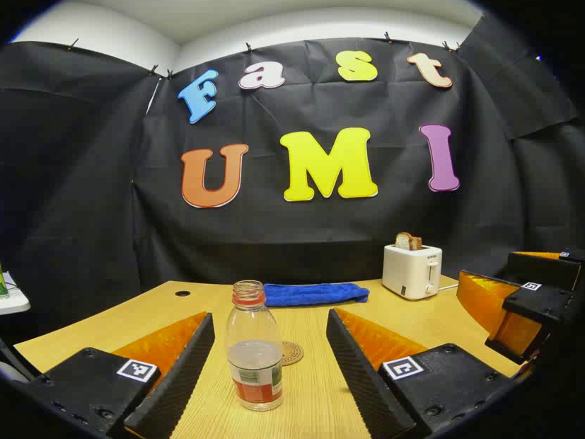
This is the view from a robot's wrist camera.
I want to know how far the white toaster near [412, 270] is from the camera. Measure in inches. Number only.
20
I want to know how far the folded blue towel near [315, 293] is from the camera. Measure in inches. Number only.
23
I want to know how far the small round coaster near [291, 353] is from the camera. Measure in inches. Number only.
13
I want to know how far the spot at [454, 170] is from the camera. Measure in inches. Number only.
29
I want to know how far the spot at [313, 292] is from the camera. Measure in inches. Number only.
23
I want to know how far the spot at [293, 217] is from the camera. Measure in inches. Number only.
30
